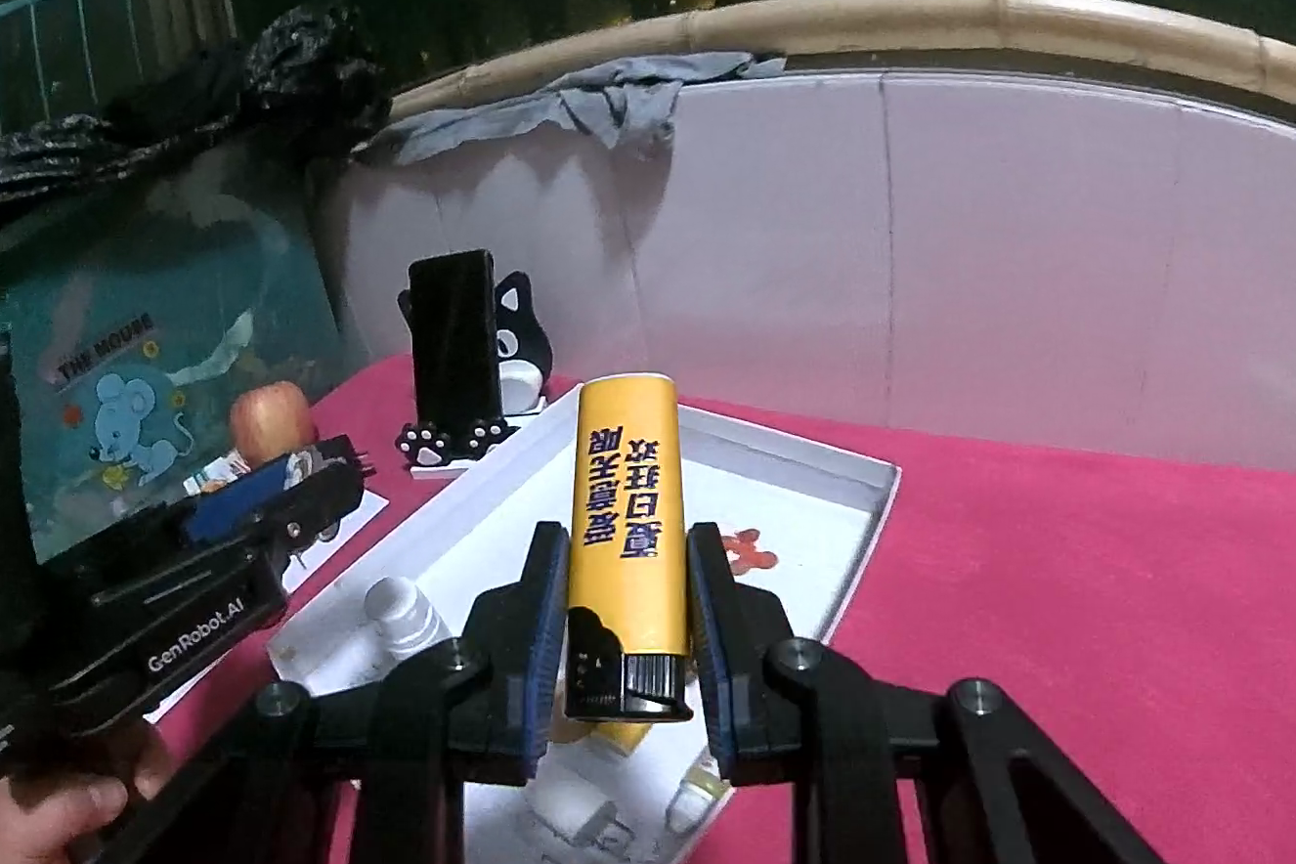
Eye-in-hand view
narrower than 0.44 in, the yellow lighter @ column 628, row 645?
no
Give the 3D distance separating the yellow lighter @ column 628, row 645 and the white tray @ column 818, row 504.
~11.7 in
